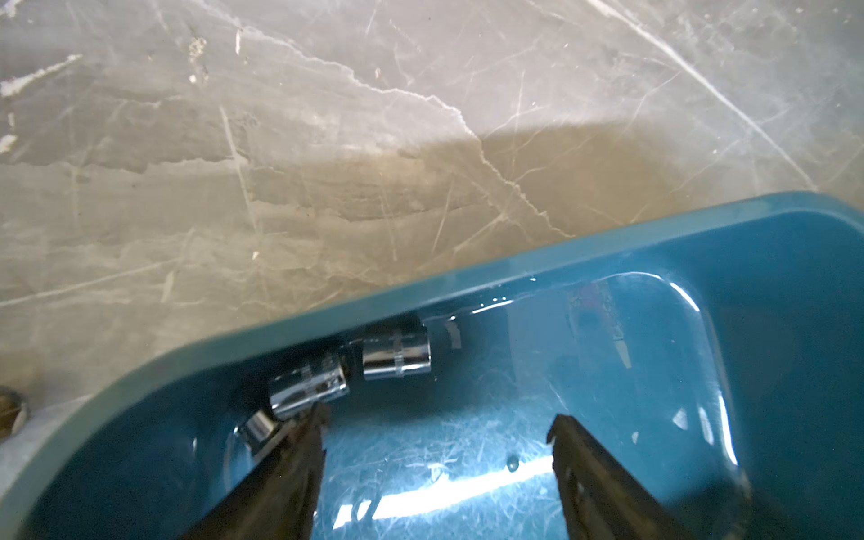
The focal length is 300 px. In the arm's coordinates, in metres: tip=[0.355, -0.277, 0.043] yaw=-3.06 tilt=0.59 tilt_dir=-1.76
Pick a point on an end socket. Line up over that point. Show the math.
End socket: pixel (396, 358)
Going straight down, the gripper lands at: (421, 399)
Gap right in the image ≈ -0.011 m
Gap up in the image ≈ 0.018 m
Image right, in the arm's axes = (cos(yaw), sin(yaw)) = (cos(-3.06), sin(-3.06)) = (-0.997, -0.082)
Image up, in the arm's axes = (-sin(yaw), cos(yaw)) = (0.082, -0.997)
Move = gap right × image right + gap up × image up = -0.011 × (-0.997, -0.082) + 0.018 × (0.082, -0.997) = (0.012, -0.017) m
Goal = tip + move = (0.355, -0.277) + (0.012, -0.017) = (0.367, -0.294) m
Length of the move = √(0.012² + (-0.017)²) = 0.021 m
Lined up to begin with (within 0.02 m)? 0.021 ≥ 0.02, so no
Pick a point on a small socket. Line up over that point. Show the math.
Small socket: pixel (260, 428)
Going straight down, the gripper lands at: (421, 399)
Gap right in the image ≈ -0.056 m
Gap up in the image ≈ -0.002 m
Image right, in the arm's axes = (cos(yaw), sin(yaw)) = (cos(-3.06), sin(-3.06)) = (-0.997, -0.082)
Image up, in the arm's axes = (-sin(yaw), cos(yaw)) = (0.082, -0.997)
Move = gap right × image right + gap up × image up = -0.056 × (-0.997, -0.082) + (-0.002) × (0.082, -0.997) = (0.056, 0.007) m
Goal = tip + move = (0.355, -0.277) + (0.056, 0.007) = (0.411, -0.270) m
Length of the move = √(0.056² + 0.007²) = 0.056 m
Lined up to begin with (within 0.02 m)? 0.056 ≥ 0.02, so no
